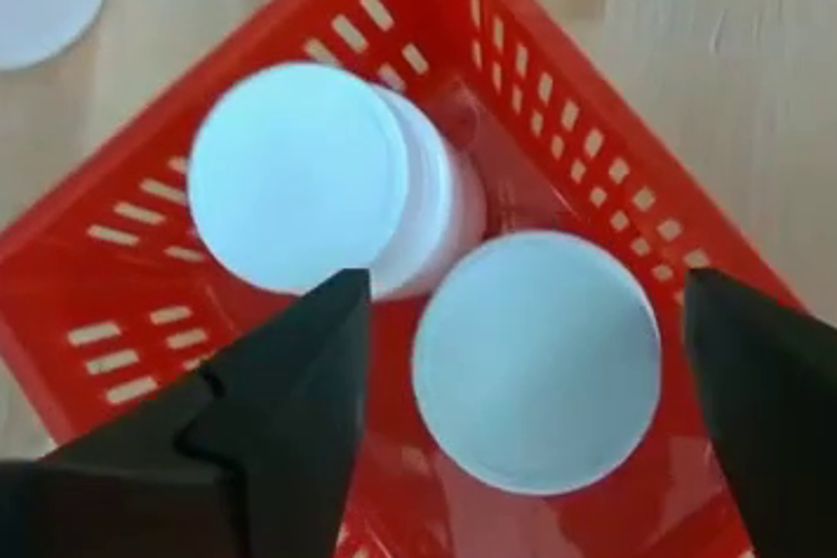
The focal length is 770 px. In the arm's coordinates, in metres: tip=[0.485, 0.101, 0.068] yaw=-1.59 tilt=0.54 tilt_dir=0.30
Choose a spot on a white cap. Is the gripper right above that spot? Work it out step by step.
White cap: at (537, 337)
Spot straight below the gripper: (546, 309)
Gap right in the picture: about -0.002 m
Gap up in the picture: about -0.004 m
Picture right, in the arm's axes = (cos(yaw), sin(yaw)) = (cos(-1.59), sin(-1.59)) = (-0.019, -1.000)
Picture up, in the arm's axes = (-sin(yaw), cos(yaw)) = (1.000, -0.019)
Move = gap right * picture right + gap up * picture up = -0.002 * (-0.019, -1.000) + (-0.004) * (1.000, -0.019) = (-0.004, 0.002) m
Goal = tip + move = (0.485, 0.101) + (-0.004, 0.002) = (0.481, 0.103) m
Distance to move = sqrt((-0.004)^2 + 0.002^2) = 0.004 m
Lined up (within 0.02 m)? 0.004 < 0.02, so yes
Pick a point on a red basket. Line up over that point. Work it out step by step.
Red basket: at (109, 304)
Spot straight below the gripper: (546, 309)
Gap right in the picture: about -0.095 m
Gap up in the picture: about -0.001 m
Picture right, in the arm's axes = (cos(yaw), sin(yaw)) = (cos(-1.59), sin(-1.59)) = (-0.019, -1.000)
Picture up, in the arm's axes = (-sin(yaw), cos(yaw)) = (1.000, -0.019)
Move = gap right * picture right + gap up * picture up = -0.095 * (-0.019, -1.000) + (-0.001) * (1.000, -0.019) = (0.001, 0.095) m
Goal = tip + move = (0.485, 0.101) + (0.001, 0.095) = (0.486, 0.196) m
Distance to move = sqrt(0.001^2 + 0.095^2) = 0.095 m
Already lined up (within 0.02 m)? 0.095 >= 0.02, so no
